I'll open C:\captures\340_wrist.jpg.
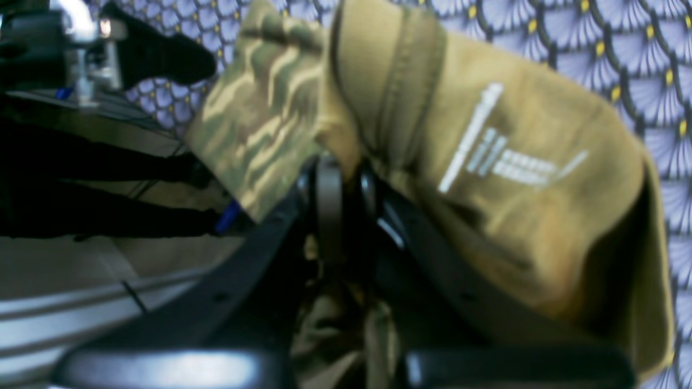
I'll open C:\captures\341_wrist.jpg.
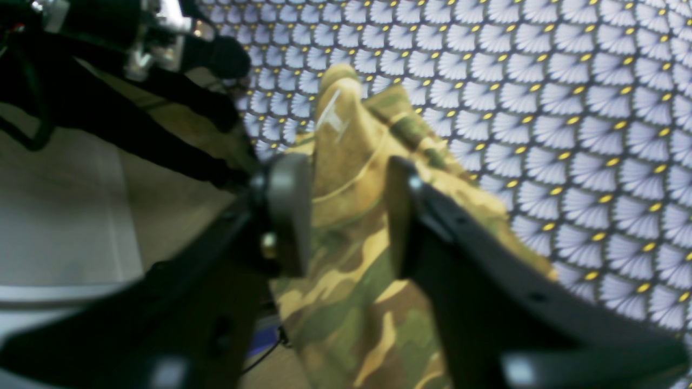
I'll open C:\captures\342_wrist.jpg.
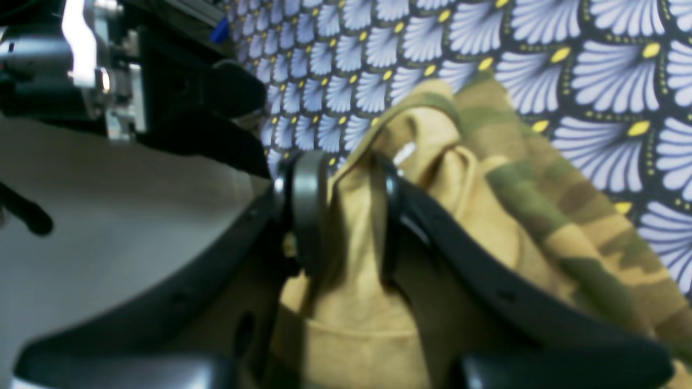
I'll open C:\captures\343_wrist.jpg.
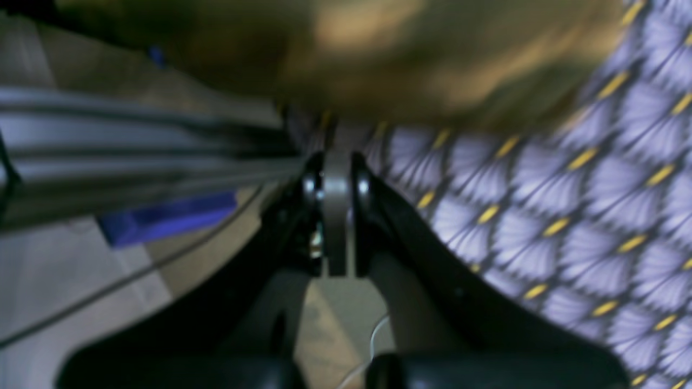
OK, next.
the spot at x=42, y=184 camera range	15.3 cm.
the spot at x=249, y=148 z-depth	29.4 cm.
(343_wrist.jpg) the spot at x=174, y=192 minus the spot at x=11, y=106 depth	9.5 cm.
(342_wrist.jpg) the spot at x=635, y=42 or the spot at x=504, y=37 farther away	The spot at x=504, y=37.
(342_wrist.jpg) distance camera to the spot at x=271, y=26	27.1 cm.
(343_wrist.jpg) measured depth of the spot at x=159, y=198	23.5 cm.
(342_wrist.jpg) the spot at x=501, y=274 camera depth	6.1 cm.
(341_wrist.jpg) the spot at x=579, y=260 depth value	19.6 cm.
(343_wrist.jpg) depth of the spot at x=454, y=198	13.6 cm.
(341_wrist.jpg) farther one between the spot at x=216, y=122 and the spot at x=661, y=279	The spot at x=216, y=122.
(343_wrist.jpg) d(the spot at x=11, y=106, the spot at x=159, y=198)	10.2 cm.
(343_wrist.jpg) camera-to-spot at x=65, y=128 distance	16.7 cm.
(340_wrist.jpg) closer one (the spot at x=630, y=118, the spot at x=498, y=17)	The spot at x=630, y=118.
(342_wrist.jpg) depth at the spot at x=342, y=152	18.8 cm.
